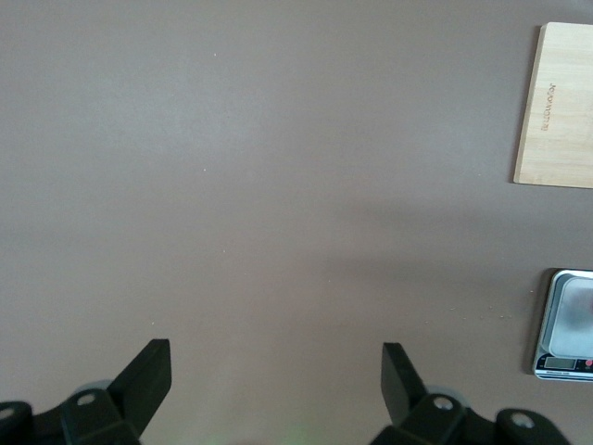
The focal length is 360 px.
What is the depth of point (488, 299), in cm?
62.6
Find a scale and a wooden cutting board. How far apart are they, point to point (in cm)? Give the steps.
Scale: at (565, 343), depth ≈ 60.2 cm
Wooden cutting board: at (557, 134), depth ≈ 57.1 cm
Offset in the image plane ≈ 34.7 cm
Depth offset = 60.2 − 57.1 = 3.1 cm
Distance = √(offset in the image plane² + depth offset²) = √(34.7² + 3.1²) = 34.8 cm
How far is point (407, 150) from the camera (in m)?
0.58
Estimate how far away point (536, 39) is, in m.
0.55
